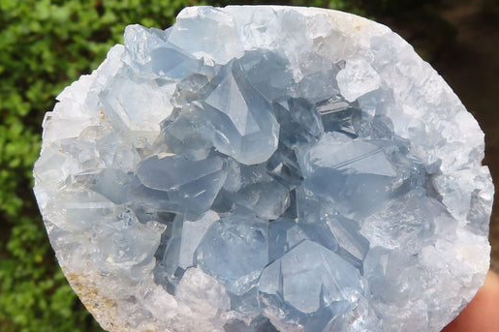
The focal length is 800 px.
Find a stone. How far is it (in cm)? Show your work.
Position in the image: (266, 192)
Endpoints: (42, 157), (487, 226)
Size in pixels = sqrt((487 - 42)^2 + (226 - 157)^2) = 450 px
Actual size ≈ 9.8 cm
Distance from the camera = focal length * actual size / size in pixels = 800 * 9.8 / 450 = 17.4 cm
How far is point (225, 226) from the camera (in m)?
0.173
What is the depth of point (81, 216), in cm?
17.6
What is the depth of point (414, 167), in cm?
17.5
